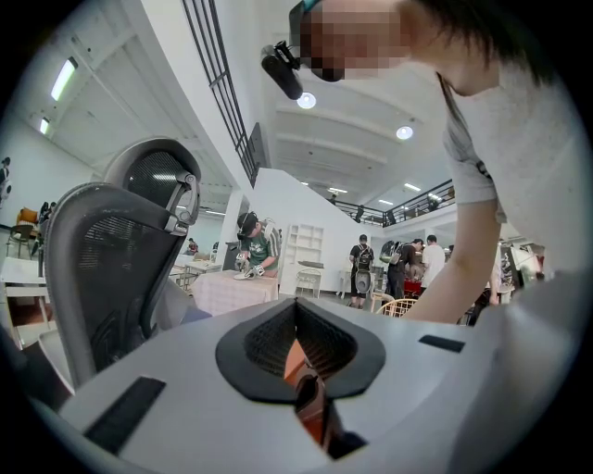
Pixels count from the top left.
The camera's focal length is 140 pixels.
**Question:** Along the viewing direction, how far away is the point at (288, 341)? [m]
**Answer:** 0.092

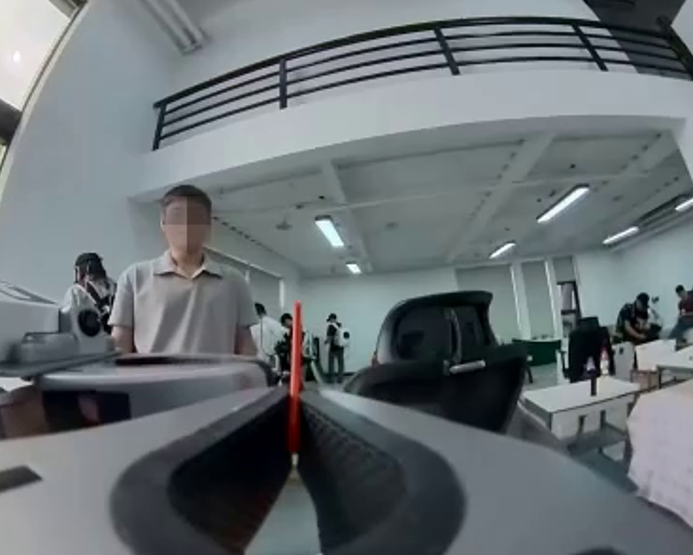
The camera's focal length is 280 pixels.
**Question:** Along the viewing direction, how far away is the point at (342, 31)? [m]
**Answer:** 2.083

